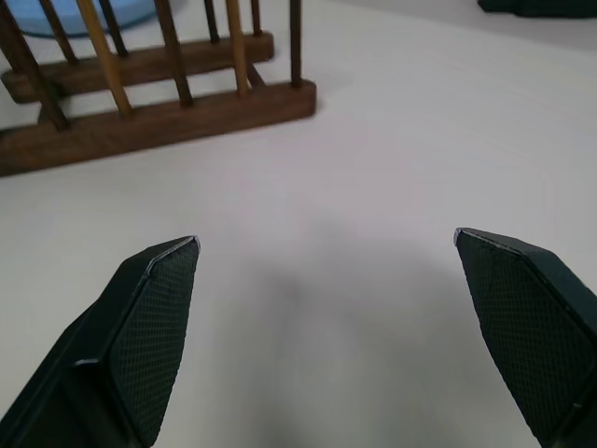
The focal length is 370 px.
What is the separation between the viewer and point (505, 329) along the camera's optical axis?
0.260ft

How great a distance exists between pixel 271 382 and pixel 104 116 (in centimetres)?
19.1

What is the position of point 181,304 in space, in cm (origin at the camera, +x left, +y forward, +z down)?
(2.7, 9.0, 1.9)

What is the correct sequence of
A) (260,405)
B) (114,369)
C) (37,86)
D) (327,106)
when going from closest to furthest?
(114,369) → (260,405) → (37,86) → (327,106)

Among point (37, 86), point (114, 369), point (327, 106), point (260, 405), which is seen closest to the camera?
point (114, 369)

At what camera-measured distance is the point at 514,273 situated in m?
0.076

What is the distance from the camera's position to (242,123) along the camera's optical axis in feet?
0.805

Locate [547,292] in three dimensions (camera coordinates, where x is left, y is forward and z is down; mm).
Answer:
(-46, 66, 12)

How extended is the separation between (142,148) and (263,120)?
0.265ft

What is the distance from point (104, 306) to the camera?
6.4cm

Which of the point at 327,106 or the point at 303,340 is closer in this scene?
the point at 303,340

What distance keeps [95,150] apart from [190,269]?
0.169m

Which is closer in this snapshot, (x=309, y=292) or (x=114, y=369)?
(x=114, y=369)

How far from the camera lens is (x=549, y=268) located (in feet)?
0.230

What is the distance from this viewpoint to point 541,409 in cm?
6.8

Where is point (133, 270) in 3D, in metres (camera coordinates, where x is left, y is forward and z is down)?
(0.032, 0.072, 0.009)

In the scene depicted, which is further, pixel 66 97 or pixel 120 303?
pixel 66 97

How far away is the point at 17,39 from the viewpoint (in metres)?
0.182

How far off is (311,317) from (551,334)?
9.1 cm

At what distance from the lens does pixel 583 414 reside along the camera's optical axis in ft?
0.201

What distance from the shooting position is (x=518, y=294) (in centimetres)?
7.5

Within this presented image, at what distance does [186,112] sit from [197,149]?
0.024 meters

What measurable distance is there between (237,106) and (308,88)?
50 millimetres
